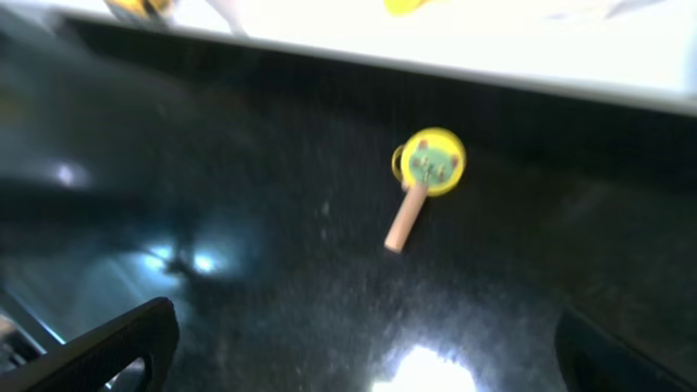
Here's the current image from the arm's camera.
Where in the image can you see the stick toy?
<423, 179>
